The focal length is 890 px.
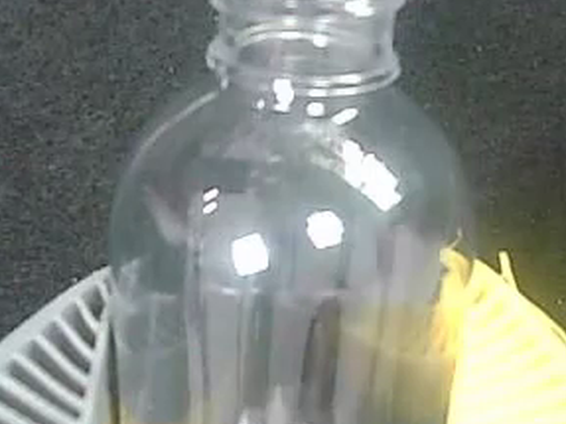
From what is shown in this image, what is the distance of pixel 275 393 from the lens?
0.105 m

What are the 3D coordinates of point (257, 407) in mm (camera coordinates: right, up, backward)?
(-3, -23, -106)

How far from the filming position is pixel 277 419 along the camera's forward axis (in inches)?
4.17

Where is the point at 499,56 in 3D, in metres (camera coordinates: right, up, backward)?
(0.035, 0.025, -0.144)

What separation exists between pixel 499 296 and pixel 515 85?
0.144ft

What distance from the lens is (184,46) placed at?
0.145 meters

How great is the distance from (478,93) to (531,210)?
22 millimetres

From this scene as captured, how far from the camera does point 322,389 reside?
0.105m

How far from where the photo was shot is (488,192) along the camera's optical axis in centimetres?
15.2

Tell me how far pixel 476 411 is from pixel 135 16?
0.082 meters

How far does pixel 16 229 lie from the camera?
0.156 metres

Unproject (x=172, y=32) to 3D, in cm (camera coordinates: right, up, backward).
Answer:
(-1.8, 2.9, -14.4)

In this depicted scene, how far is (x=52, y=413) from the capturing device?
0.099m

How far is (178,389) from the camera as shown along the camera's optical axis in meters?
0.108

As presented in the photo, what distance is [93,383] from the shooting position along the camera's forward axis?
10.4 centimetres

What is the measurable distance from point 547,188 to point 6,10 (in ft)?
0.308
